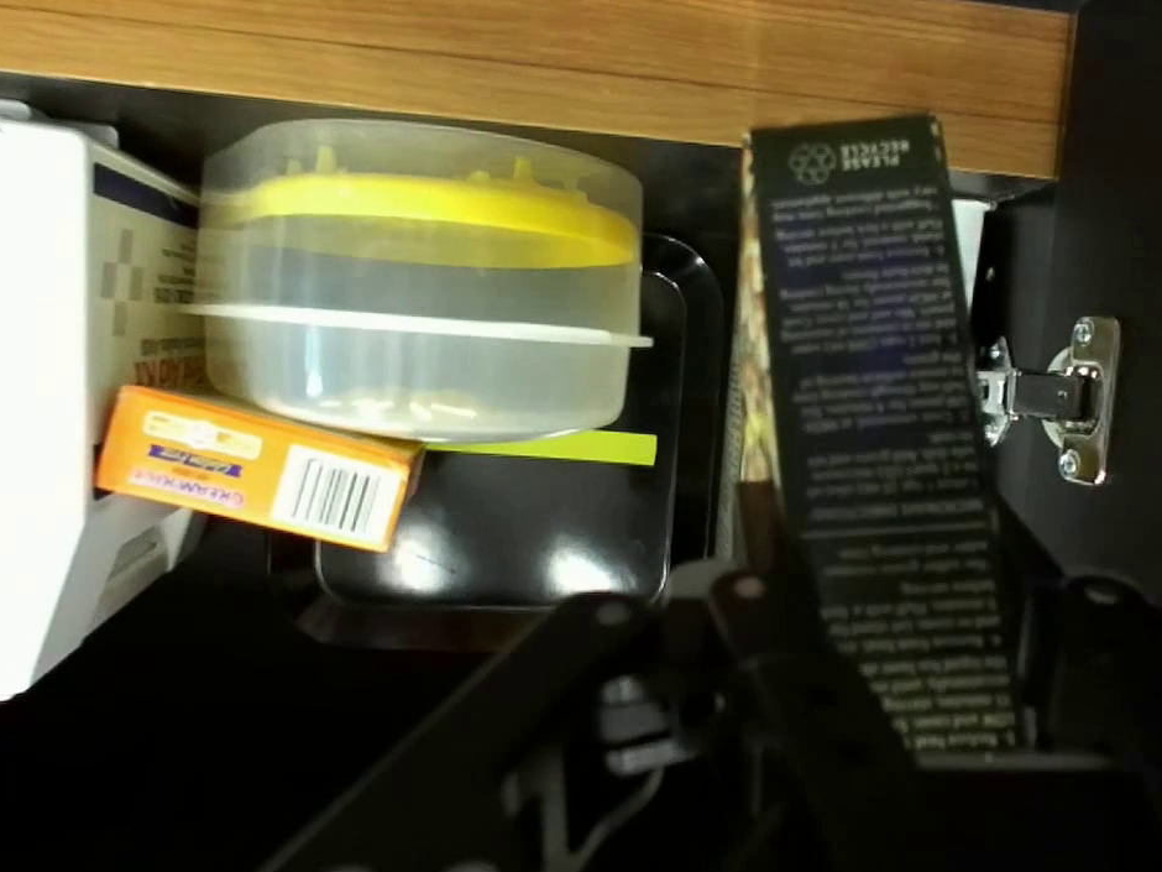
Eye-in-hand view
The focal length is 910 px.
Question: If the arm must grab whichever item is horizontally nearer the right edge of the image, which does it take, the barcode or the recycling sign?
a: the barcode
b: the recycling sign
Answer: b

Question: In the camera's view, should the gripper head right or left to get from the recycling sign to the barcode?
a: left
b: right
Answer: a

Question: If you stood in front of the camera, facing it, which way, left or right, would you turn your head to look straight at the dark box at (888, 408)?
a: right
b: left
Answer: b

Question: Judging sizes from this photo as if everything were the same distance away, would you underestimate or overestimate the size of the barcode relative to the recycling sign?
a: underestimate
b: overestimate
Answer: a

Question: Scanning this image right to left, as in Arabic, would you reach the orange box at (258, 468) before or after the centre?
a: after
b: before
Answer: a

